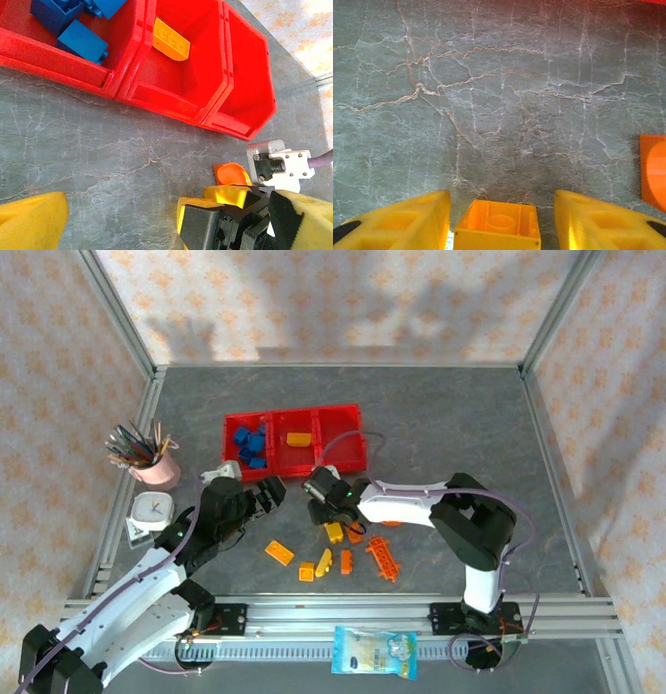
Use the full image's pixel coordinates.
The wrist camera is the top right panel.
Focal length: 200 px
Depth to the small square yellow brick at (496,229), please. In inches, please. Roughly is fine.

Around 3 inches

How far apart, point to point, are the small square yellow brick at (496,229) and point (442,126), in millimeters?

Around 58 millimeters

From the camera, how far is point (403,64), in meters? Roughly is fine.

Around 0.11 meters

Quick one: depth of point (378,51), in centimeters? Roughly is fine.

Around 11 centimeters

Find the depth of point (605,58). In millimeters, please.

Around 100 millimeters

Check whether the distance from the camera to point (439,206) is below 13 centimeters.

Yes

